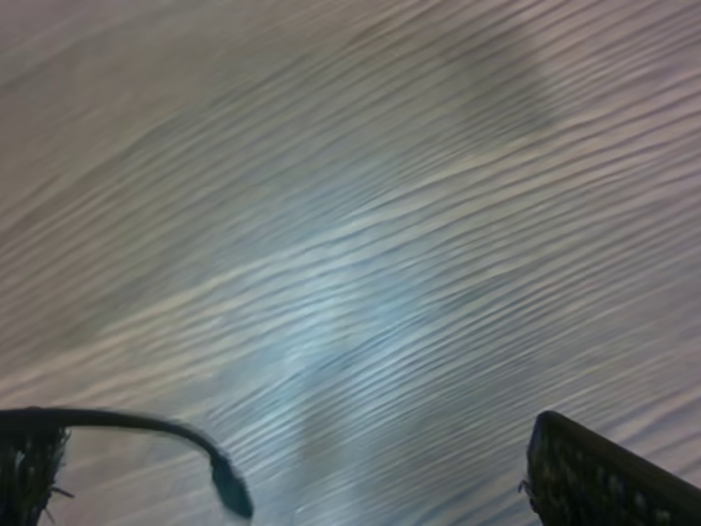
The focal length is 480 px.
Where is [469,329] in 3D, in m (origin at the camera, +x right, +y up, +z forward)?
(0.066, -0.037, 0.273)

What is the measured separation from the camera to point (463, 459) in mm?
258

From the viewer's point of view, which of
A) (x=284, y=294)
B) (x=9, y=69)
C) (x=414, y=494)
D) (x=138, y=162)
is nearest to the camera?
(x=414, y=494)

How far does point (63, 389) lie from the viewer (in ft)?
0.905

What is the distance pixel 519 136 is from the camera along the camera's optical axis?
299mm

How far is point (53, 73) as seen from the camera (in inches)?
13.06

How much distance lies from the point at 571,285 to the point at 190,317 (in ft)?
0.726

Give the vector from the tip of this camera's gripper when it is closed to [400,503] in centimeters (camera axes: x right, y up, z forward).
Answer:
(3.6, -9.2, 16.0)

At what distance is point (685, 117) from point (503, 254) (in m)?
0.136

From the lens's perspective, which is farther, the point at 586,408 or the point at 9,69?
the point at 9,69

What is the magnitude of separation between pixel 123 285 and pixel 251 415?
0.383 feet

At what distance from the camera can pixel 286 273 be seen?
0.286 m

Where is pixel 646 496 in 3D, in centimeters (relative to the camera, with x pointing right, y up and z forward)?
(4.0, -3.1, 6.8)

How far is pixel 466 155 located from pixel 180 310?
20.0 cm

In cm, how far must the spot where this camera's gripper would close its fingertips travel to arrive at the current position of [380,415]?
17.9

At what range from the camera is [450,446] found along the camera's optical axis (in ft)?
0.852

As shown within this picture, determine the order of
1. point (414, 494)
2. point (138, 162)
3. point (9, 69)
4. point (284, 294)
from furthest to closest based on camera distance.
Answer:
point (9, 69) > point (138, 162) > point (284, 294) > point (414, 494)

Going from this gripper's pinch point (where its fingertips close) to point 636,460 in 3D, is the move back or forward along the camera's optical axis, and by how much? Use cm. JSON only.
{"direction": "back", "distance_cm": 1.9}

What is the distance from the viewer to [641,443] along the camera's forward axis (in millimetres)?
256

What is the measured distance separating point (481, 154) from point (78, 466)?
12.06 inches

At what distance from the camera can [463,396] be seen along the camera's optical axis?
0.870ft

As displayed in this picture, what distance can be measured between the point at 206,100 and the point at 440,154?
16.2cm

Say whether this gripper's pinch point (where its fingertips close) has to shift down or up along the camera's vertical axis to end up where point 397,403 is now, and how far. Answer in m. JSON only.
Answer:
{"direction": "down", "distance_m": 0.043}

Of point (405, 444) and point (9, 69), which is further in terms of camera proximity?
point (9, 69)

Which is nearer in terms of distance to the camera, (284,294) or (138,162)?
(284,294)

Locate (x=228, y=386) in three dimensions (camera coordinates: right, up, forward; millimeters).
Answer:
(-72, -72, 272)

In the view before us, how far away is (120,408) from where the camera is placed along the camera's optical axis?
27.2 centimetres
